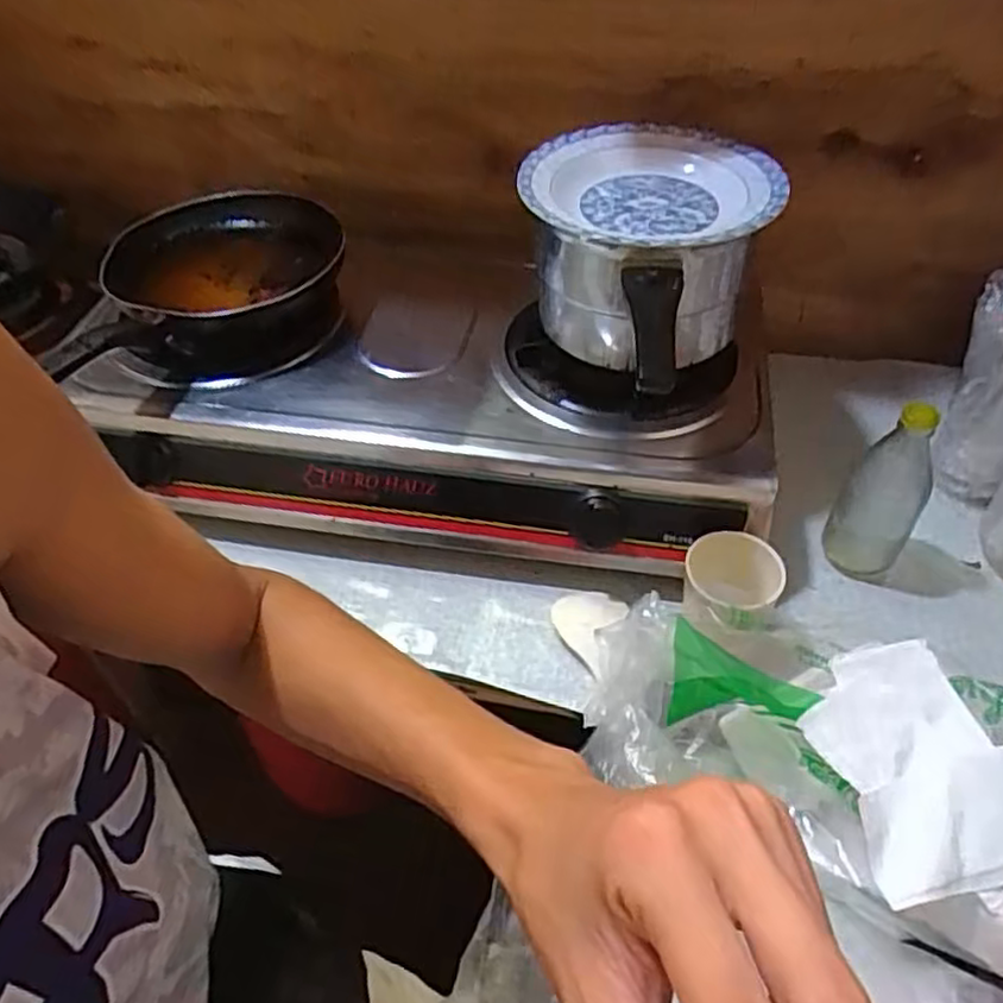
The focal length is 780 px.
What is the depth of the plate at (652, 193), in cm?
67.9
